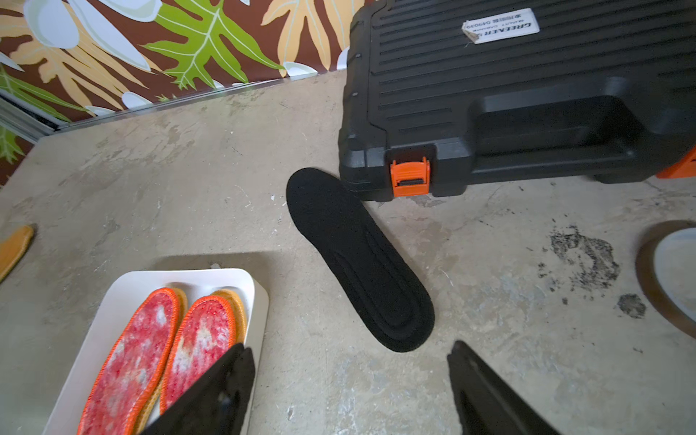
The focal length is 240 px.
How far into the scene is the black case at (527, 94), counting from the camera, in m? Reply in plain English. The range from the camera to the black case at (527, 94) is 0.214 meters.
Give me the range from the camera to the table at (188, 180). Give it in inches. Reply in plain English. The camera sees the table at (188, 180) at a depth of 15.1 inches.
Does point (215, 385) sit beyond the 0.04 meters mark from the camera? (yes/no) Yes
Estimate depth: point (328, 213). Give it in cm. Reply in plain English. Along the camera's viewing axis, point (328, 213) is 29.5 centimeters out.
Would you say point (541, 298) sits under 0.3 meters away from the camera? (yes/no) Yes
